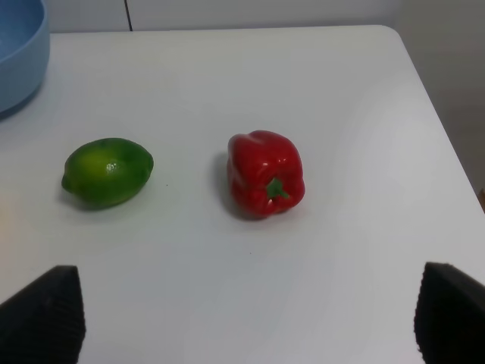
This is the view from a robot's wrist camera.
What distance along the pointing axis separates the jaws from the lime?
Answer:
Around 29.2cm.
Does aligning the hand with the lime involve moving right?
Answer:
No.
